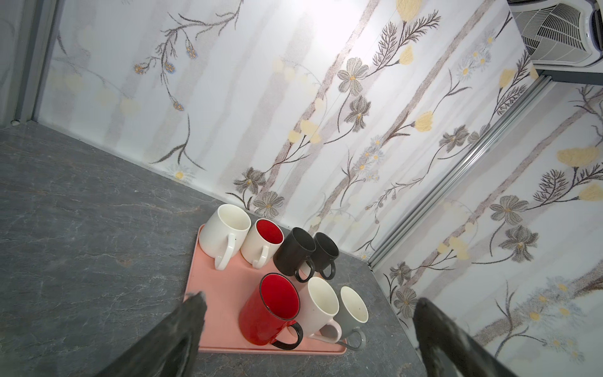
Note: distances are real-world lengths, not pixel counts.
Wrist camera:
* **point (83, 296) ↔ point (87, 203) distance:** 176 mm
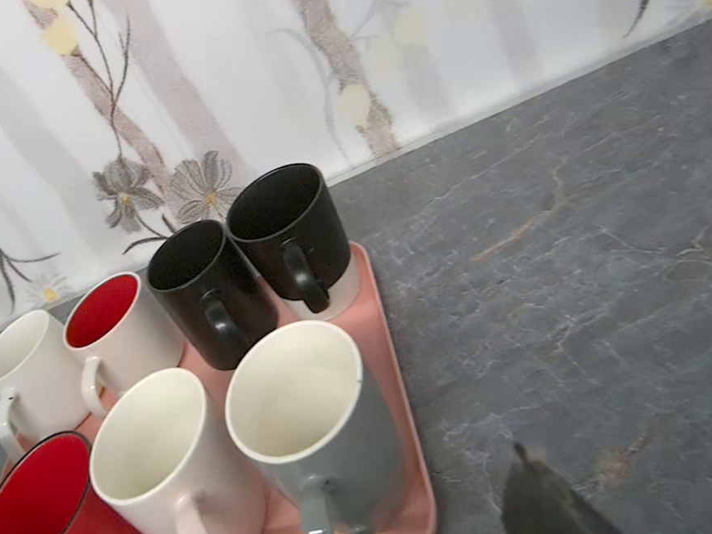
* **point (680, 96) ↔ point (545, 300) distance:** 218 mm
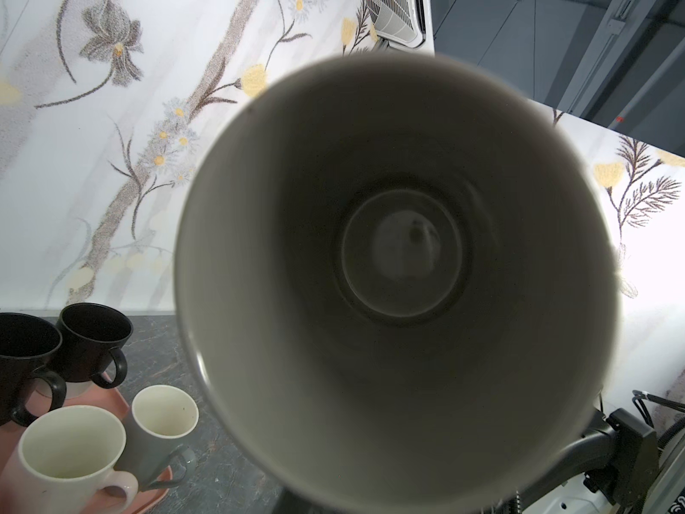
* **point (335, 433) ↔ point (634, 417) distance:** 405 mm
